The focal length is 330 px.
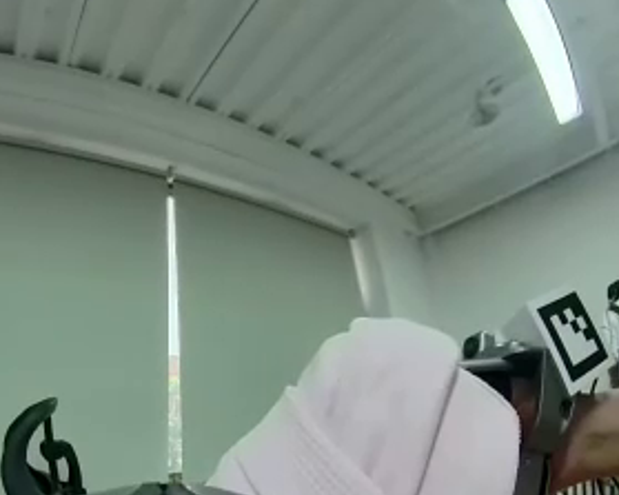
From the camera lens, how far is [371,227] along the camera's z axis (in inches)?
127.15

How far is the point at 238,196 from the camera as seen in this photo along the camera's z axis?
2.394 meters

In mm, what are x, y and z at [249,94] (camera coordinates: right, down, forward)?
(-320, -976, 2120)

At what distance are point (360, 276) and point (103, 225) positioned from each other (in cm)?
220.7

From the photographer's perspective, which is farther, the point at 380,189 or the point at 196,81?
the point at 380,189

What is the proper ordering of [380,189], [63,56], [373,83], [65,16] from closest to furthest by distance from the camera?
[65,16] → [63,56] → [373,83] → [380,189]

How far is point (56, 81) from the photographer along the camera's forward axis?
1424 mm

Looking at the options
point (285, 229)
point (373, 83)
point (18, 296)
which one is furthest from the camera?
point (285, 229)

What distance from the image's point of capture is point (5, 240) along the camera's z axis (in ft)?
3.718

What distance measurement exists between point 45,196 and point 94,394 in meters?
1.074

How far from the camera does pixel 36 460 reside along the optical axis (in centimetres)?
85.0

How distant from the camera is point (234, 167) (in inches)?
88.45

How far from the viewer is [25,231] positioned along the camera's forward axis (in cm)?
122.5

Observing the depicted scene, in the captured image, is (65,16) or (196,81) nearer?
(65,16)

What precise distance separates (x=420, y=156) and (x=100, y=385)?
2963mm

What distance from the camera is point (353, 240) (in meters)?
3.271

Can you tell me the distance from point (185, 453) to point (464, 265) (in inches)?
129.44

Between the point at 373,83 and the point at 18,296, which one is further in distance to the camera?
the point at 373,83

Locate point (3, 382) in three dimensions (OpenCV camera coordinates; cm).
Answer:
(-120.6, 53.0, 88.9)

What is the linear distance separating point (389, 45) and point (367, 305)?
191.6 cm

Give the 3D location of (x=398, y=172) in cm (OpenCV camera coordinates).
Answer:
(79.3, -66.3, 321.5)

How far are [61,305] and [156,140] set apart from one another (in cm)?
113.7

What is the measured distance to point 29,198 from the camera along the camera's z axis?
4.289 feet
